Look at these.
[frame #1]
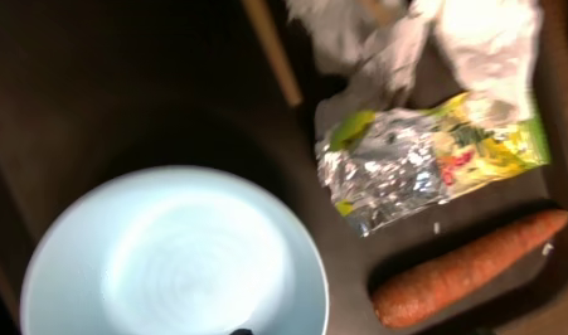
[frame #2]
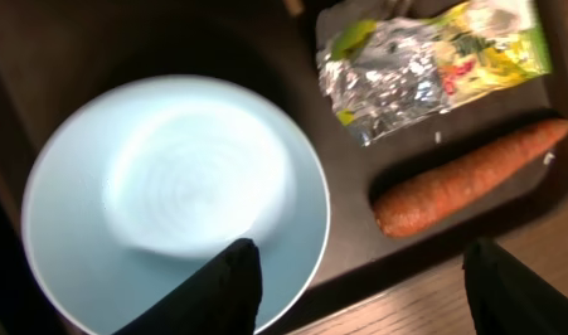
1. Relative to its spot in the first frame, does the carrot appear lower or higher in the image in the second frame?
Higher
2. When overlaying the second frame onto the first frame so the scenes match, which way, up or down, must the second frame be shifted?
Down
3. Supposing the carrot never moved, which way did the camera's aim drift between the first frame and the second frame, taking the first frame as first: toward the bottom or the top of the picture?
The bottom
